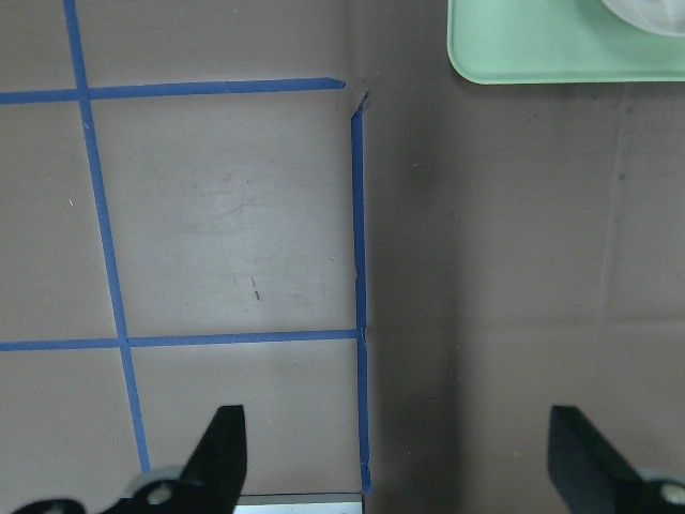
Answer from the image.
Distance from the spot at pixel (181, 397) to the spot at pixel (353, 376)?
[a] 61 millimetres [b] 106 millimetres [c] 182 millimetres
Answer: [c]
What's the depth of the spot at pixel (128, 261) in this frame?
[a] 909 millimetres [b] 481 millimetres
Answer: [b]
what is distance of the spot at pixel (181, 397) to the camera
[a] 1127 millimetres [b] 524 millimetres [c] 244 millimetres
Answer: [b]
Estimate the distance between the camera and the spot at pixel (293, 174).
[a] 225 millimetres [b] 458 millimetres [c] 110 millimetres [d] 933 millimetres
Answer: [b]
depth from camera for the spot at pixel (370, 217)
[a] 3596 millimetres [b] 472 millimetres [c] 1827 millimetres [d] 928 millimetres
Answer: [b]
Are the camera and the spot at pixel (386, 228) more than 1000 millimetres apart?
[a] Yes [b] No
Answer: [b]
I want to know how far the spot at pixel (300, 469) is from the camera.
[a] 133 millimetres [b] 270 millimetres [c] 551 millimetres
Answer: [c]
